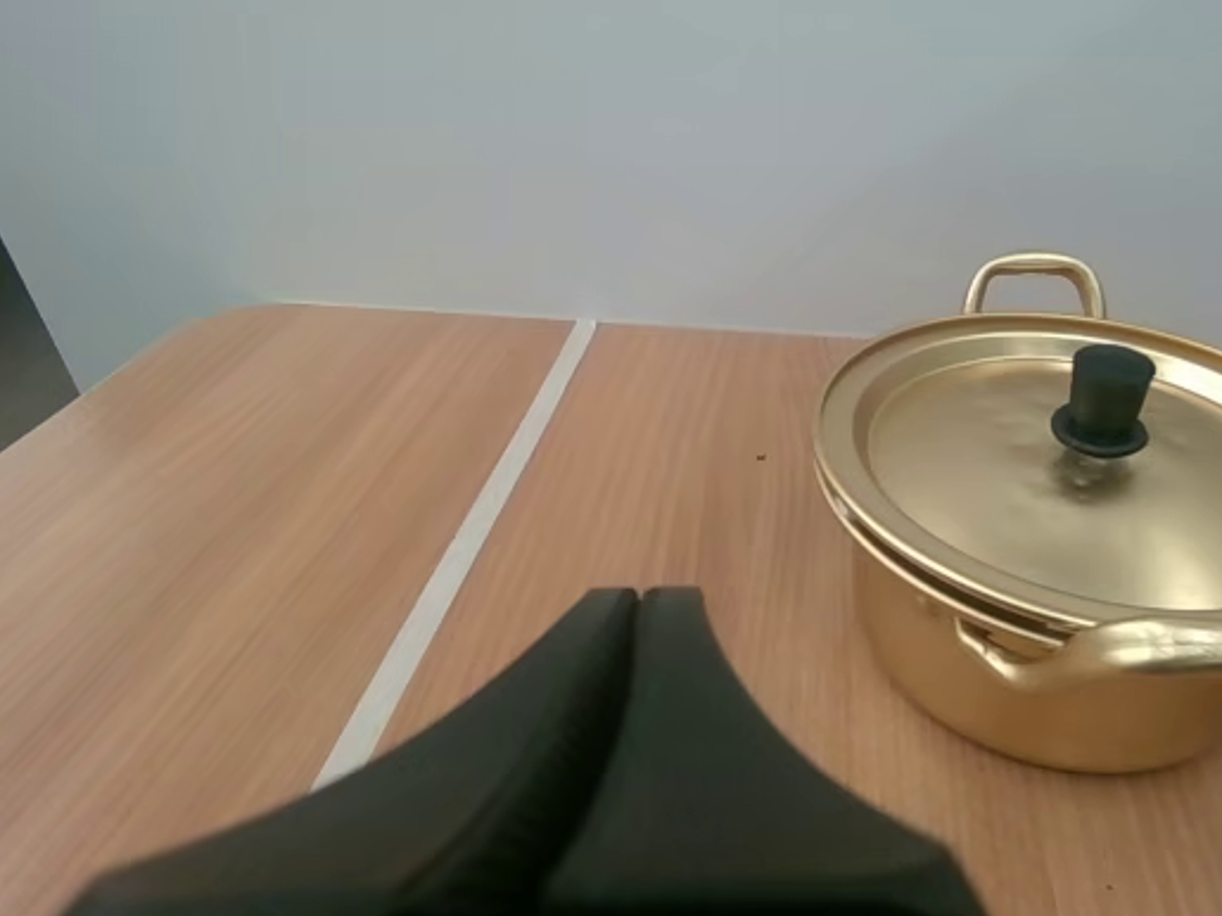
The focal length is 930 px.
Width across the black knob at (1106, 397), please. Report lengths in inches. Return JSON. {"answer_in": 0.8}
The wooden table at (219, 551) and the loop handle at (1154, 653): which one is nearer to the camera? Return JSON. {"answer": "loop handle"}
Need the black knob at (1106, 397)'s length. Report lengths in inches. Return JSON. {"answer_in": 1.3}
